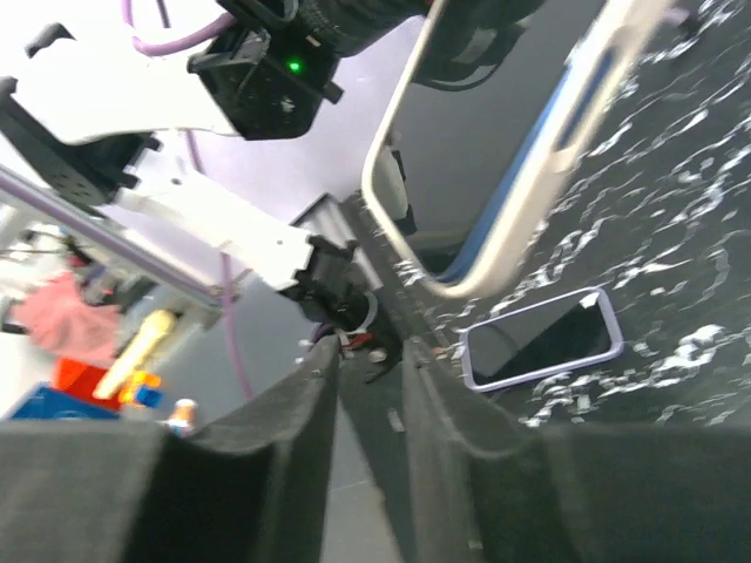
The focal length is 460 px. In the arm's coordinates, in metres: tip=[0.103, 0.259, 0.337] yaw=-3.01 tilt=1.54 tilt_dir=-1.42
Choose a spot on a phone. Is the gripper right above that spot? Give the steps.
Phone: pixel (567, 333)
Where the gripper would land: (612, 522)
Gap right in the image ≈ 0.009 m, after correcting for the viewing angle (in raw pixels, the point is left of the landing spot)
Gap up in the image ≈ 0.166 m
Image right, in the arm's axes = (cos(yaw), sin(yaw)) = (cos(-3.01), sin(-3.01)) = (-0.991, -0.131)
Image up, in the arm's axes = (-sin(yaw), cos(yaw)) = (0.131, -0.991)
Move = gap right × image right + gap up × image up = 0.009 × (-0.991, -0.131) + 0.166 × (0.131, -0.991) = (0.013, -0.166) m
Target = tip + move = (0.103, 0.259) + (0.013, -0.166) = (0.116, 0.093) m
Length of the move = √(0.013² + (-0.166)²) = 0.167 m
Lined up (within 0.02 m)? 0.167 ≥ 0.02, so no
